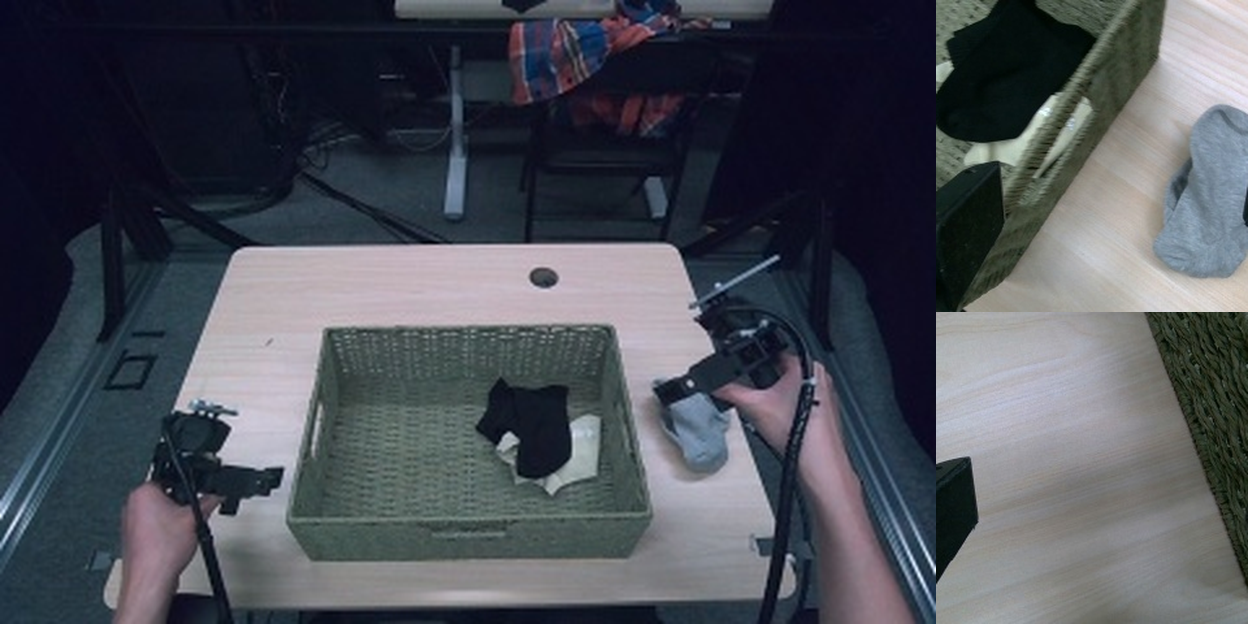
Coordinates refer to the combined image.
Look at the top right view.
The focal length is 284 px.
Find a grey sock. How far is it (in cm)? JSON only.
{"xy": [1216, 190], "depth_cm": 21.4}
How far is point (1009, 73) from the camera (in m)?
0.25
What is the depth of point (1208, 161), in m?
0.21
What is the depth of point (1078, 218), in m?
0.26
